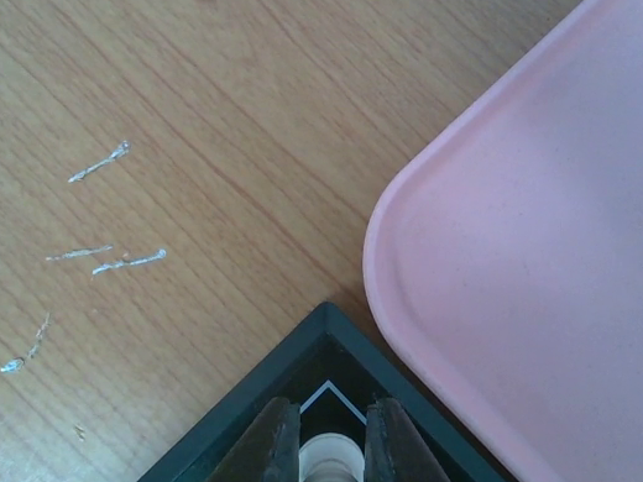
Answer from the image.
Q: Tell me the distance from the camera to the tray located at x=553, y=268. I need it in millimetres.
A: 134 mm.
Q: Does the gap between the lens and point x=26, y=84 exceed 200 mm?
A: No.
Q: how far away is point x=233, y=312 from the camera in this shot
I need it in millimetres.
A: 132 mm.
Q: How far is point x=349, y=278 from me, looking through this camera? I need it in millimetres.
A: 135 mm.
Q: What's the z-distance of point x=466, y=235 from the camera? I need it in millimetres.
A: 135 mm.
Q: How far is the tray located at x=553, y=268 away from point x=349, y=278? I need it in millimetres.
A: 57 mm.
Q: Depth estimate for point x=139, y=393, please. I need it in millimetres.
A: 128 mm.
